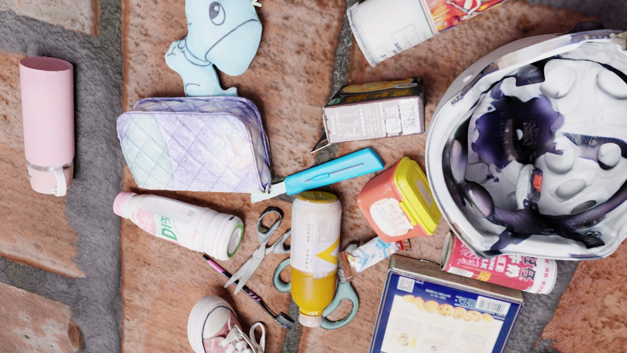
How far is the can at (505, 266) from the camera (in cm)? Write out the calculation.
Endpoints: (442, 250), (556, 281)
Real size ≈ 15.3 cm
Apparent size = √((556 − 442)² + (281 − 250)²) = 118 px
Focal length ≈ 450 px
Depth = focal length × real size / apparent size = 450 × 15.3 / 118 = 58.3 cm
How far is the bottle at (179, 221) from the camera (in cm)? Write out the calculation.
Endpoints: (114, 200), (240, 242)
Real size ≈ 20.2 cm
Apparent size = √((240 − 114)² + (242 − 200)²) = 133 px
Depth = focal length × real size / apparent size = 450 × 20.2 / 133 = 68.3 cm
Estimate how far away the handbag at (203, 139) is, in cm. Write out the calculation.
Endpoints: (120, 145), (269, 145)
Real size ≈ 20.2 cm
Apparent size = 269 − 120 = 149 px
Depth = focal length × real size / apparent size = 450 × 20.2 / 149 = 61.0 cm
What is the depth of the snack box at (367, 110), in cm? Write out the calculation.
Endpoints: (311, 152), (422, 77)
Real size ≈ 15.4 cm
Apparent size = √((422 − 311)² + (152 − 77)²) = 134 px
Depth = focal length × real size / apparent size = 450 × 15.4 / 134 = 51.7 cm
